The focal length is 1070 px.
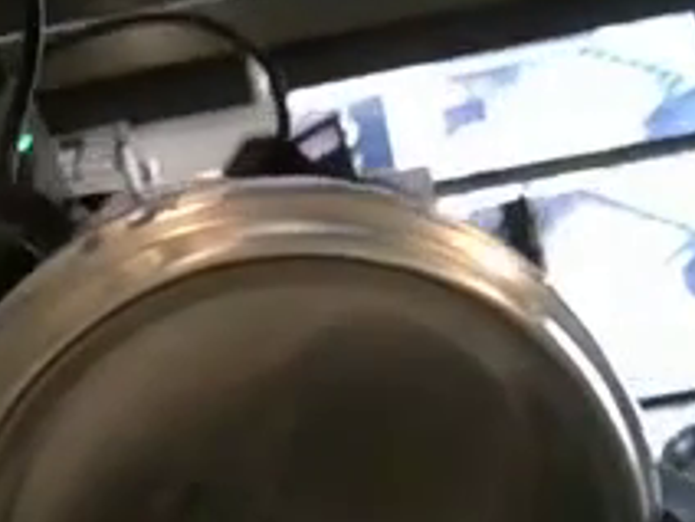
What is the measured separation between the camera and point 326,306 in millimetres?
76

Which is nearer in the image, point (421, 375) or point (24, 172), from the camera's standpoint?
point (421, 375)

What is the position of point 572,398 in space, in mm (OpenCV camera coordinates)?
(16, 10, 81)

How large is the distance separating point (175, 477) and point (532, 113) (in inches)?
143.02

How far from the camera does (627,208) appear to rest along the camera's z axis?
364.8 centimetres

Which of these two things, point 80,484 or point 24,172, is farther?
point 24,172

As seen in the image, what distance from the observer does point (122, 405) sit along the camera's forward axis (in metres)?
0.074

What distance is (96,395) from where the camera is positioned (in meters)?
0.073

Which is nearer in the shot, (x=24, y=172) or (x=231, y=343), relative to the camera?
(x=231, y=343)

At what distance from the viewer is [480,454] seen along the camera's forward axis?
0.080 metres

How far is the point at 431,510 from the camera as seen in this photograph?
0.260ft

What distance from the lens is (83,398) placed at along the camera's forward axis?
0.073 meters

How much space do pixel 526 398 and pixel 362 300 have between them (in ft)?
0.046

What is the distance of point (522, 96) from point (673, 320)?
33.87 inches

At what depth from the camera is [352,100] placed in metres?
3.582

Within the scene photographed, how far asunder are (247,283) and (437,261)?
0.045 ft

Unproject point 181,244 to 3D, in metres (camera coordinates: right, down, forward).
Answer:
(-0.012, -0.001, 0.076)

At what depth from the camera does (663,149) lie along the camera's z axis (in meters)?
3.657

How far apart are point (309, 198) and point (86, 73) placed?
3153 mm

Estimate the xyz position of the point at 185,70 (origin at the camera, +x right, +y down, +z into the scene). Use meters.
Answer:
(-0.481, -0.556, 3.106)

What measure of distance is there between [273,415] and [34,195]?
0.299 meters
